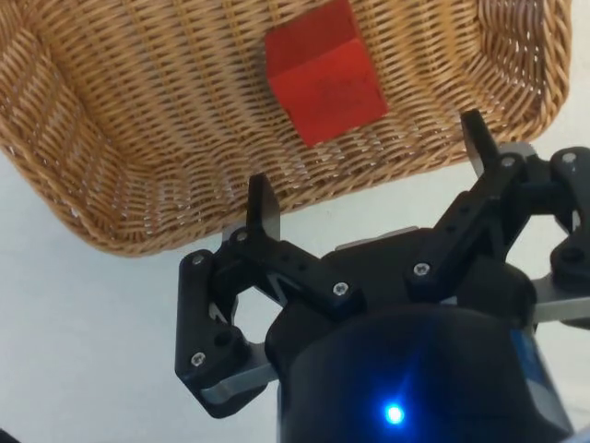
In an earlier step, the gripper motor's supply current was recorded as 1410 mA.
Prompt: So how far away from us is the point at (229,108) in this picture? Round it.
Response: 14 inches.

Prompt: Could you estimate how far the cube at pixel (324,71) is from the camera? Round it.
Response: 11 inches.

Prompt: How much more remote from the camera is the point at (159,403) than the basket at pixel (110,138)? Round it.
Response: 10 inches.

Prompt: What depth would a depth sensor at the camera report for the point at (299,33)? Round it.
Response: 12 inches.

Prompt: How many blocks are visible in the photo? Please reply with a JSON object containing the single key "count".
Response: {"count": 1}

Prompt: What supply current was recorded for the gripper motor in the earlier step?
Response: 1410 mA

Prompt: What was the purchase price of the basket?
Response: The purchase price of the basket cannot be determined from the photo.

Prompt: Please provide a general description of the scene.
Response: A black robotic gripper with a lit blue indicator is positioned beside a tan woven basket. The basket contains a red block and rests on a pale, plain surface.

